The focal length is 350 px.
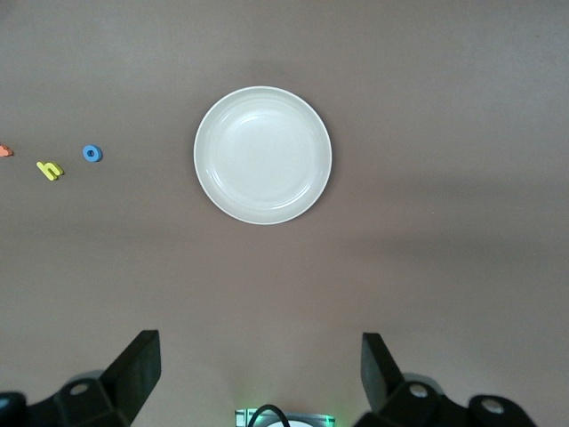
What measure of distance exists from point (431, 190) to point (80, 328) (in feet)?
2.18

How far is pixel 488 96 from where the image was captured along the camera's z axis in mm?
473

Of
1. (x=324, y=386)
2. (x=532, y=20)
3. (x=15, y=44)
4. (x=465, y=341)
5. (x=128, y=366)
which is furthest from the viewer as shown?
(x=324, y=386)

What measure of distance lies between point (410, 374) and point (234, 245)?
0.40 meters

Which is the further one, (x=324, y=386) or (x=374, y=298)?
(x=324, y=386)

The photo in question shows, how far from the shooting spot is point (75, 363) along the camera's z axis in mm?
665

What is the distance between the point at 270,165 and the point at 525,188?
382mm

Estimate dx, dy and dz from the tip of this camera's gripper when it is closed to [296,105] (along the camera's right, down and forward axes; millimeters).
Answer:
(24, -211, 311)

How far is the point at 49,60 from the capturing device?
19.37 inches

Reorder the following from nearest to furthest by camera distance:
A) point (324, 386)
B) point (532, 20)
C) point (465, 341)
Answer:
point (532, 20) → point (465, 341) → point (324, 386)

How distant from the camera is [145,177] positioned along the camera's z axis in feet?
1.77

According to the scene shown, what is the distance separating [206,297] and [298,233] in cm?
20.1

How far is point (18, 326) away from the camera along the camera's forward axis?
2.116 ft

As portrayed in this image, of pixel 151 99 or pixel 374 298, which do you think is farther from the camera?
pixel 374 298

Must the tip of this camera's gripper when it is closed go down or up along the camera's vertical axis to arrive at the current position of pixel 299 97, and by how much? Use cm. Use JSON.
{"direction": "up", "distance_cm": 21.8}

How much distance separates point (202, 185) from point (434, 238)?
0.37 m

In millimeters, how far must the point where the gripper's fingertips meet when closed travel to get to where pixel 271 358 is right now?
511

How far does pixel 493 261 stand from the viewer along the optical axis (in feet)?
1.80

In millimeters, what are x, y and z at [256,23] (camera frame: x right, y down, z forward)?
(-41, -258, 462)

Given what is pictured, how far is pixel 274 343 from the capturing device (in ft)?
2.04

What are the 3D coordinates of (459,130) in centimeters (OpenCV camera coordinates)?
(24.7, -12.1, 48.9)

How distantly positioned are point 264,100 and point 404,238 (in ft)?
0.99

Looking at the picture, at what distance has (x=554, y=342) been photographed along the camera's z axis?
58.6 cm

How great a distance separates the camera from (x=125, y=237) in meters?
0.57

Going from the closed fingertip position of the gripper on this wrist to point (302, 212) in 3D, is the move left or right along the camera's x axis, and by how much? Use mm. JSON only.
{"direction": "right", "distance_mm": 35}

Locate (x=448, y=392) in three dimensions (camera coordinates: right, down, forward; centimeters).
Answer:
(29.9, 32.9, 63.0)

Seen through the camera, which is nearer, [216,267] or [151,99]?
[151,99]
